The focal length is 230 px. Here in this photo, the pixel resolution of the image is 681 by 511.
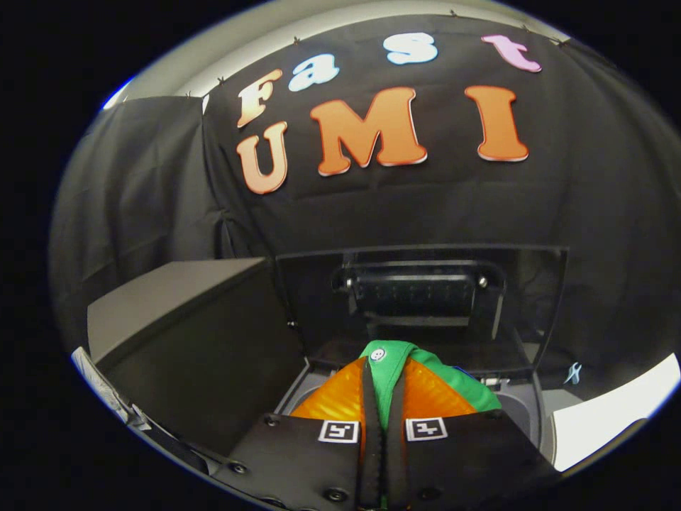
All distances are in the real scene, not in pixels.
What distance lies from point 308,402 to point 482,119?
2.642 ft

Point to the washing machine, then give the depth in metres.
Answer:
(526, 411), 0.163 metres

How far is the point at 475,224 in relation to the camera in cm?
62.8

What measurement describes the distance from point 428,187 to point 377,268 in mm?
509

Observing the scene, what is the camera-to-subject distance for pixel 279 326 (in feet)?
1.209

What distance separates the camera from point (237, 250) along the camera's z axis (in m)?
1.193

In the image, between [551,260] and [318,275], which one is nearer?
[551,260]

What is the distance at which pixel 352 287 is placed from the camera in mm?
304

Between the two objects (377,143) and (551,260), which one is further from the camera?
(377,143)

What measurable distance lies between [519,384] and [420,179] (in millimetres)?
669

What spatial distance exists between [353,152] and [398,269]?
2.024ft

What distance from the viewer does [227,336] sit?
279mm

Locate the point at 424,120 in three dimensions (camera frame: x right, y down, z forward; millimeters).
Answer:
(234, -489, 572)

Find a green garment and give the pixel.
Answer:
[452, 383]

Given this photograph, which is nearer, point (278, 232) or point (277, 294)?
point (277, 294)

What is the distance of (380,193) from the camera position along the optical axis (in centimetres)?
74.0

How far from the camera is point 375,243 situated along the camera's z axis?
0.824 m

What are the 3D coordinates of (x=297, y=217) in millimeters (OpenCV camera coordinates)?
(-182, -179, 946)

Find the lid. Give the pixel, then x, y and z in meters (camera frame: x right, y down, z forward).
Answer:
(420, 298), at (0.097, 0.061, 0.270)

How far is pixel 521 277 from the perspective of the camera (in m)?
0.215
